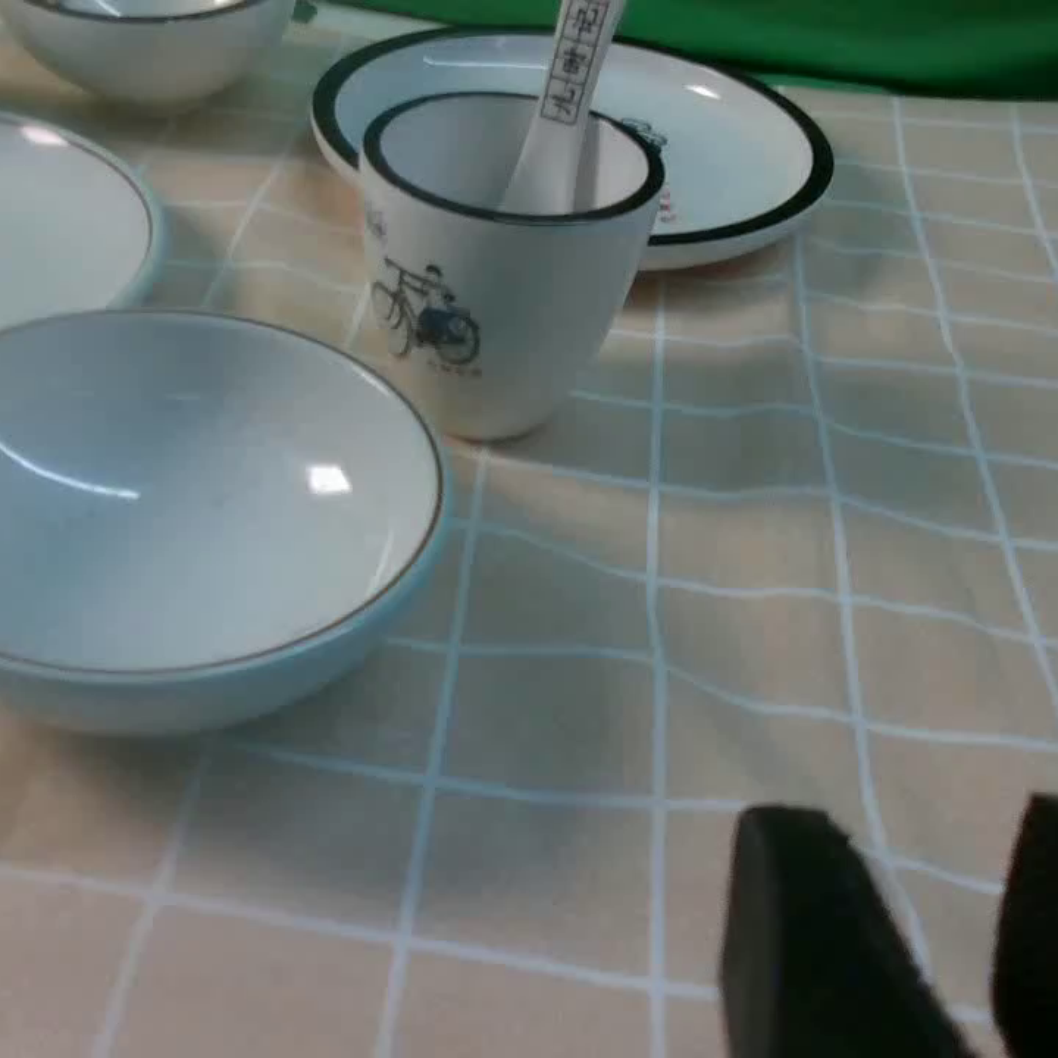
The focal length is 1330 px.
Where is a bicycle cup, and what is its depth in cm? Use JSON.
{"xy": [500, 284], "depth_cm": 32.6}
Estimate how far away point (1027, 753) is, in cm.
30.3
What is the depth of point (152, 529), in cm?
32.7
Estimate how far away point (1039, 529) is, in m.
0.37
